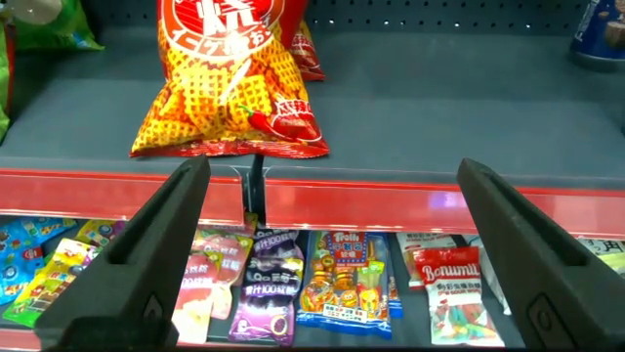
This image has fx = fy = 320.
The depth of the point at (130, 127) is 289 millimeters.
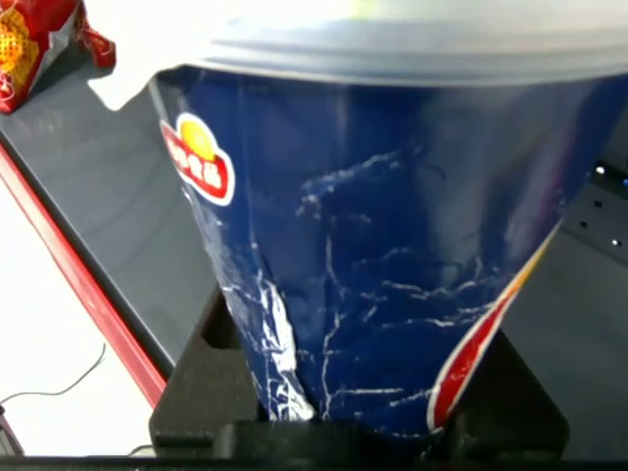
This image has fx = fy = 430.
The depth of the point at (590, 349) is 309 millimeters.
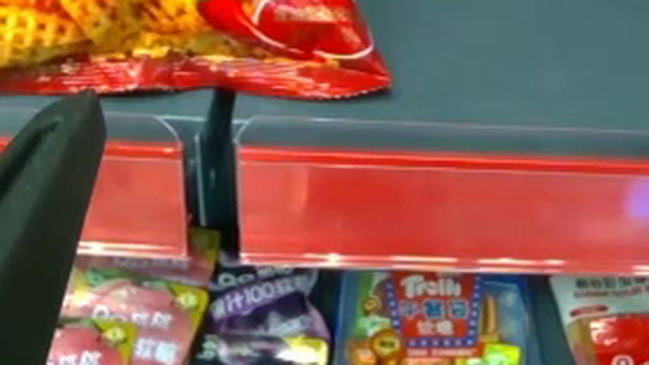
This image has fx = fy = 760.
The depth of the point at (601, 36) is 290 millimeters.
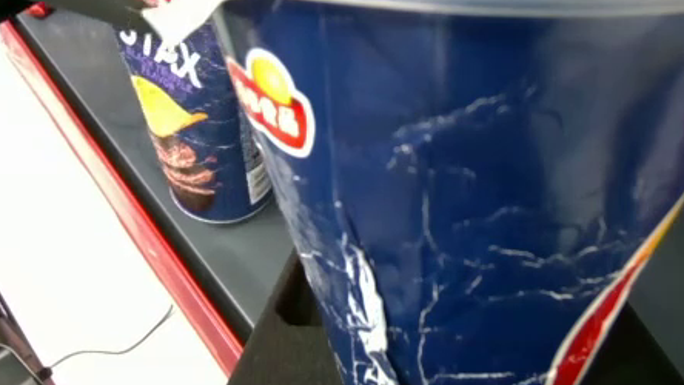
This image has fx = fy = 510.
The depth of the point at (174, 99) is 260 millimeters.
